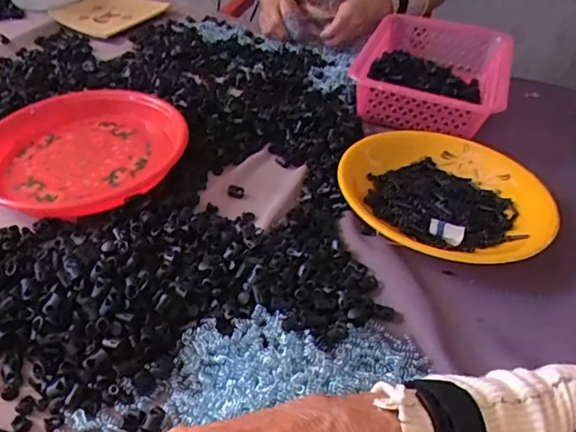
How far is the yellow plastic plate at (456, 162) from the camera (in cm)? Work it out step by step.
Opposite edges: (337, 167), (560, 224)
Physical span ~ 27.5 cm
Apparent span = sqrt((560 - 337)**2 + (224 - 167)**2) = 230 px
Focal length ~ 500 px
Distance = focal length * physical span / apparent span = 500 * 27.5 / 230 = 59.8 cm
